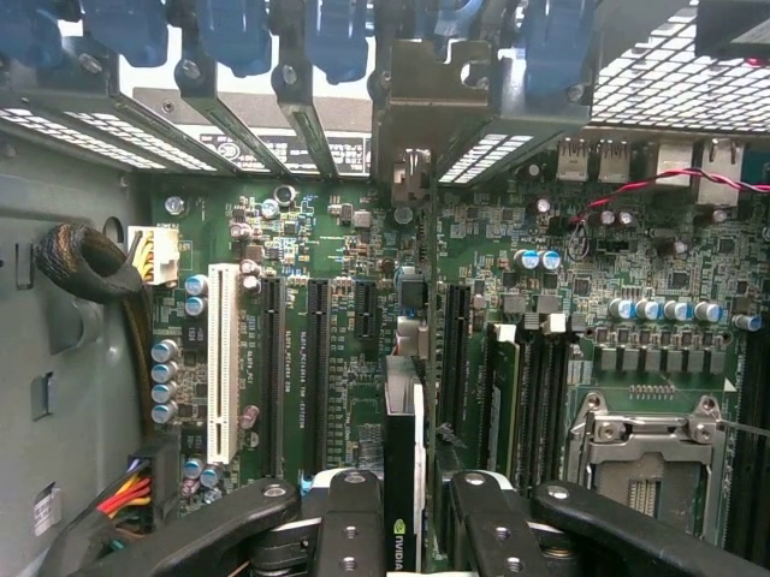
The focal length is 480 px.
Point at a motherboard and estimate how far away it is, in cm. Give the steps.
Position in the image: (579, 333)
Endpoints: (154, 317), (745, 349)
Size in pixels = √((745 - 154)² + (349 - 317)²) = 592 px
Physical size ≈ 27.4 cm
Distance from the camera = focal length · physical size / size in pixels = 480 · 27.4 / 592 = 22.2 cm
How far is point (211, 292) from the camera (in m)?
0.199
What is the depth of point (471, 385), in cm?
21.8
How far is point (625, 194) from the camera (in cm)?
20.6
